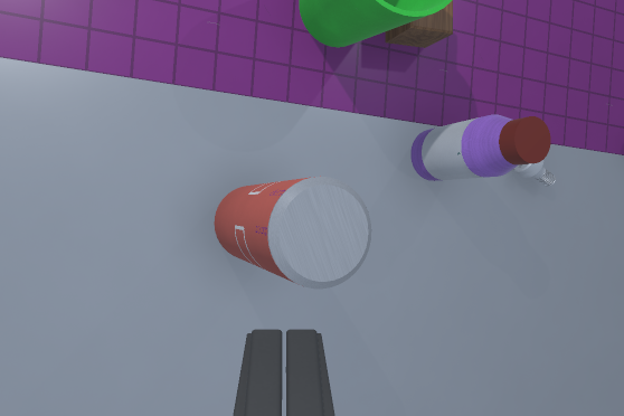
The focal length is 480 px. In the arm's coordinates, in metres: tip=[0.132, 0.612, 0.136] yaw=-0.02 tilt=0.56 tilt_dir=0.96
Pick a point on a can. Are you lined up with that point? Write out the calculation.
Can: at (298, 229)
Where the gripper would land: (173, 254)
Offset right in the picture ≈ 0.040 m
Offset up in the picture ≈ 0.024 m
Picture right, in the arm's axes = (cos(yaw), sin(yaw)) = (cos(-0.02), sin(-0.02)) = (1.000, -0.020)
Picture up, in the arm's axes = (-sin(yaw), cos(yaw)) = (0.020, 1.000)
Move = offset right × picture right + offset up × picture up = 0.040 × (1.000, -0.020) + 0.024 × (0.020, 1.000) = (0.040, 0.023) m
New position = tip + move = (0.132, 0.612) + (0.040, 0.023) = (0.172, 0.635) m
Distance to move = √(0.040² + 0.023²) = 0.046 m
Lined up (within 0.02 m)? 0.046 ≥ 0.02, so no
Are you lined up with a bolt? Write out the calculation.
Bolt: at (536, 172)
Where the gripper would land: (173, 254)
Offset right in the picture ≈ 0.303 m
Offset up in the picture ≈ 0.062 m
Picture right, in the arm's axes = (cos(yaw), sin(yaw)) = (cos(-0.02), sin(-0.02)) = (1.000, -0.020)
Picture up, in the arm's axes = (-sin(yaw), cos(yaw)) = (0.020, 1.000)
Move = offset right × picture right + offset up × picture up = 0.303 × (1.000, -0.020) + 0.062 × (0.020, 1.000) = (0.304, 0.056) m
New position = tip + move = (0.132, 0.612) + (0.304, 0.056) = (0.436, 0.668) m
Distance to move = √(0.304² + 0.056²) = 0.309 m
Lined up (within 0.02 m)? 0.309 ≥ 0.02, so no
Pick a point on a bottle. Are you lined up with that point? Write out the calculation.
Bottle: at (480, 148)
Where the gripper would land: (173, 254)
Offset right in the picture ≈ 0.193 m
Offset up in the picture ≈ 0.073 m
Picture right, in the arm's axes = (cos(yaw), sin(yaw)) = (cos(-0.02), sin(-0.02)) = (1.000, -0.020)
Picture up, in the arm's axes = (-sin(yaw), cos(yaw)) = (0.020, 1.000)
Move = offset right × picture right + offset up × picture up = 0.193 × (1.000, -0.020) + 0.073 × (0.020, 1.000) = (0.194, 0.069) m
New position = tip + move = (0.132, 0.612) + (0.194, 0.069) = (0.326, 0.681) m
Distance to move = √(0.194² + 0.069²) = 0.206 m
Lined up (within 0.02 m)? 0.206 ≥ 0.02, so no
